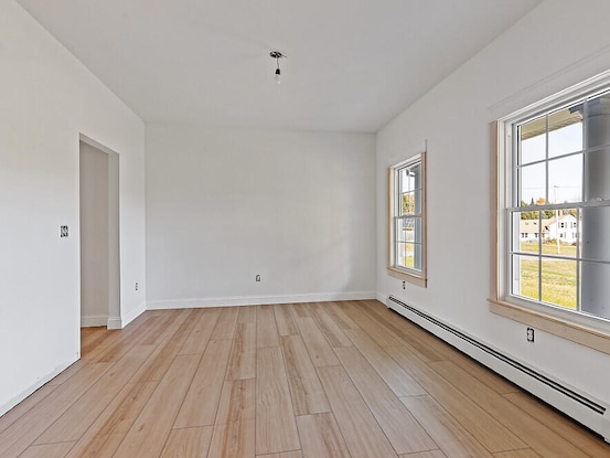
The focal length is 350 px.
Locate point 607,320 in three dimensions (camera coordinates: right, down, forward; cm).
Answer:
(175, 53, 196)

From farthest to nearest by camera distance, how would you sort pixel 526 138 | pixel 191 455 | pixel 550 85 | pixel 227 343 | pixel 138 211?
pixel 138 211 > pixel 227 343 > pixel 526 138 > pixel 550 85 > pixel 191 455

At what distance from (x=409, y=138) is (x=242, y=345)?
3183mm

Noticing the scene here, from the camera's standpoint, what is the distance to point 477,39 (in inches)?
109

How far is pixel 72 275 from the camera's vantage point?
10.4ft

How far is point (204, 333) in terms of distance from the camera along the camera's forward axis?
3991mm

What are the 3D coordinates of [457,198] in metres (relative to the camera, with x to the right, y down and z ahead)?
(1.49, -0.30, 3.38)

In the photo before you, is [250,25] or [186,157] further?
[186,157]

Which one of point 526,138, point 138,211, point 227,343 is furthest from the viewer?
point 138,211

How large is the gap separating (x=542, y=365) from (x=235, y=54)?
3402 mm

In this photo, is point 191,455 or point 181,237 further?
point 181,237

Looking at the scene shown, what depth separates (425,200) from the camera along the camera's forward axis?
4.05m

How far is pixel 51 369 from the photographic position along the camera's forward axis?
284 centimetres

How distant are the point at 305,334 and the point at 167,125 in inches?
143

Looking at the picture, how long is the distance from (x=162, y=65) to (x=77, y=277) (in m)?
2.09

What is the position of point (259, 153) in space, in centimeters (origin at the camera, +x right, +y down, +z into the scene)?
(-69, -115, 544)

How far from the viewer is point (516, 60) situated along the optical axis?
8.37ft

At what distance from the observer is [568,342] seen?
6.96ft

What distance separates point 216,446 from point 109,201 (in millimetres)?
3339

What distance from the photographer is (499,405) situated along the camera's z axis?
2225mm

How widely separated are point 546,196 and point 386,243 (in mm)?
2911

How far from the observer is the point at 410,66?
330 cm

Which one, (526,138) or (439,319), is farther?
(439,319)
